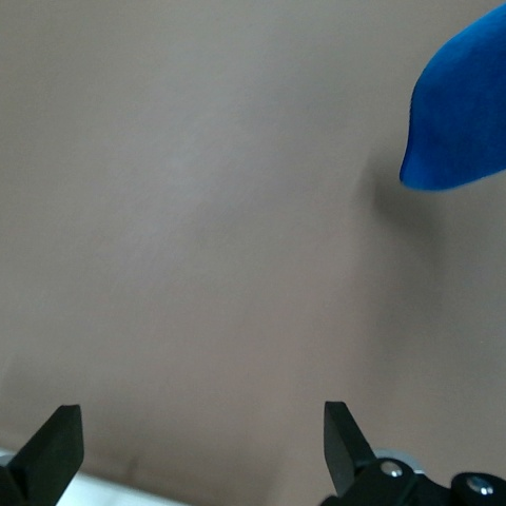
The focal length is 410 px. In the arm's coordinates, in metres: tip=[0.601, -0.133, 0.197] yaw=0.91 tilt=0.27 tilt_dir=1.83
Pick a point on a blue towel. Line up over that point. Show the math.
Blue towel: at (488, 95)
Going straight down, the gripper lands at: (183, 356)
Gap right in the image ~ 0.195 m
Gap up in the image ~ 0.178 m
Image right, in the arm's axes = (cos(yaw), sin(yaw)) = (cos(0.91), sin(0.91)) = (0.614, 0.790)
Image up, in the arm's axes = (-sin(yaw), cos(yaw)) = (-0.790, 0.614)
Move = gap right * image right + gap up * image up = 0.195 * (0.614, 0.790) + 0.178 * (-0.790, 0.614) = (-0.021, 0.263) m
New position = tip + move = (0.601, -0.133) + (-0.021, 0.263) = (0.580, 0.130) m
Distance to move = sqrt((-0.021)**2 + 0.263**2) = 0.264 m
Lined up before moving (within 0.02 m)? 0.264 >= 0.02, so no
